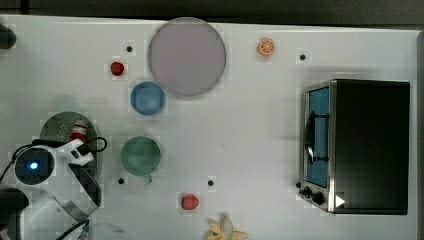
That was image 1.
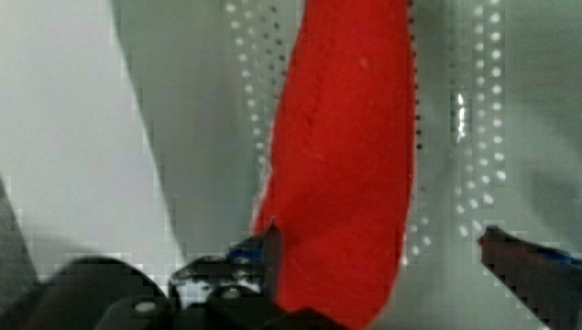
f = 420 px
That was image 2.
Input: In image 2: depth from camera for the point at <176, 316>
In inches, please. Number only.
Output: 3.8
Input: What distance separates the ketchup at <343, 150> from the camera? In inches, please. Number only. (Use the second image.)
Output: 7.4
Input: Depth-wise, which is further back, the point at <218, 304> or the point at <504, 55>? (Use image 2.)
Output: point at <504, 55>
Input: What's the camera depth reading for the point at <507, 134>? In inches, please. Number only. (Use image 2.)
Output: 8.4
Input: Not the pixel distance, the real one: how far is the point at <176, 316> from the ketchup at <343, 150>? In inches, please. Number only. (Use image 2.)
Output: 4.4
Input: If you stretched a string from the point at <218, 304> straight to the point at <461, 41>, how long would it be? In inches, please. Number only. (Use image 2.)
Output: 6.7
